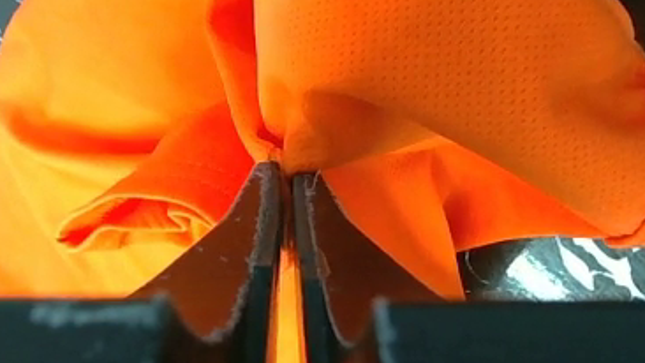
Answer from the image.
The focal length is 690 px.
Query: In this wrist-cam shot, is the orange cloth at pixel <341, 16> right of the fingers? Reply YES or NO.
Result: YES
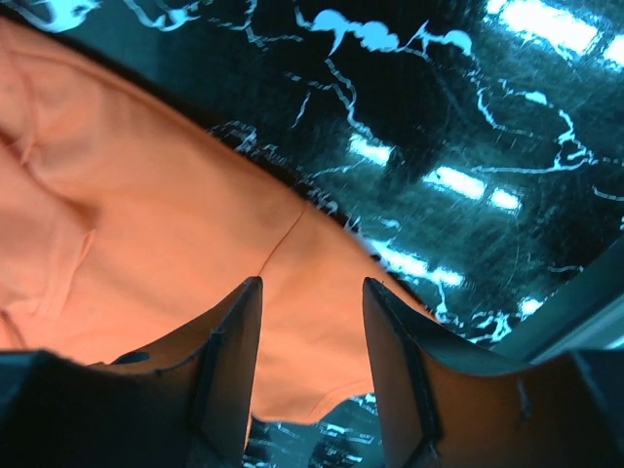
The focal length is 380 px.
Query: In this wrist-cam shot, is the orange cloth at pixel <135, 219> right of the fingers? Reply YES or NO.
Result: NO
